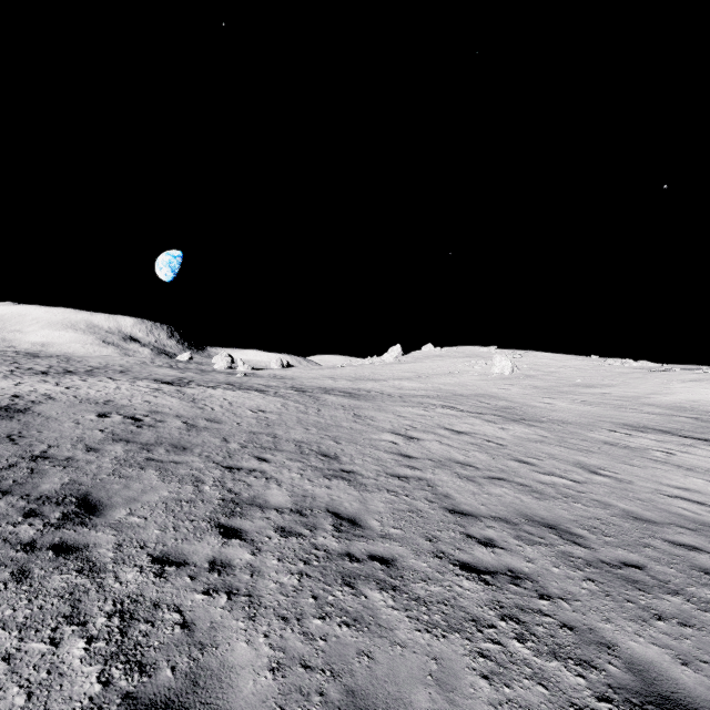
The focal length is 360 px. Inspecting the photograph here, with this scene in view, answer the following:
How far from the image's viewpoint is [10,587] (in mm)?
3686

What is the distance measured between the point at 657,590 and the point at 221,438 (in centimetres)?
1058

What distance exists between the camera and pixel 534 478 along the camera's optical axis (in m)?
10.0

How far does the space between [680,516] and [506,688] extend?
8002 mm

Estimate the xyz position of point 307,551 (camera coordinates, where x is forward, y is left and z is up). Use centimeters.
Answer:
(506, 67, -281)

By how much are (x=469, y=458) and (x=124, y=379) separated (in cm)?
2591

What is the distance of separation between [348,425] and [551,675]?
1236cm

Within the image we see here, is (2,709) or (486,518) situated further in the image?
(486,518)

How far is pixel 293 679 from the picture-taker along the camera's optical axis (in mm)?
2961

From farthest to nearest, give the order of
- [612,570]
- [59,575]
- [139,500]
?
1. [139,500]
2. [612,570]
3. [59,575]

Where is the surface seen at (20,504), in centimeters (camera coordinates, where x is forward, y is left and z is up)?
(557, 524, -234)

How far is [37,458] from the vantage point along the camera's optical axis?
7789mm

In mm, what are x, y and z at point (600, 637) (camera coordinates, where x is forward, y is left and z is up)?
(3900, -2700, -3102)

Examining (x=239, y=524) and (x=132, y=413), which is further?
(x=132, y=413)

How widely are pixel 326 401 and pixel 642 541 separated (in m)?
18.1

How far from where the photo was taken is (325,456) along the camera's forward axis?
1034cm

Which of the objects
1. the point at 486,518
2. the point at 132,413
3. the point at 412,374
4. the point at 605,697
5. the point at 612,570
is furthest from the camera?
the point at 412,374

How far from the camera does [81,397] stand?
16484 millimetres

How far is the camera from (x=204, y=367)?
2383 inches

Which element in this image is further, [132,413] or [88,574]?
[132,413]

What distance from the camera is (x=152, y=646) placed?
314cm

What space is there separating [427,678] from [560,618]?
2.07 meters

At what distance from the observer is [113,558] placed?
4.39m
